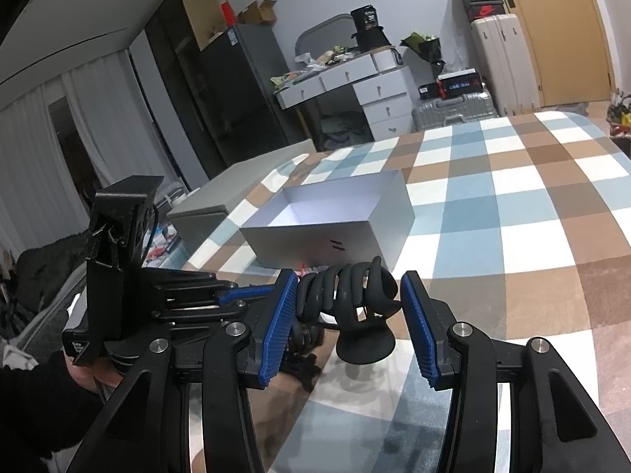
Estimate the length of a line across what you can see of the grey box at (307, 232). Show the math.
True span ≈ 19.7 cm
Edges: (248, 242), (414, 215)
Apparent span = √((414 − 248)² + (242 − 215)²) = 168 px
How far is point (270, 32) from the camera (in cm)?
201.2
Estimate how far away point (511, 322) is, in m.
0.151
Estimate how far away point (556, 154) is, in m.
0.299
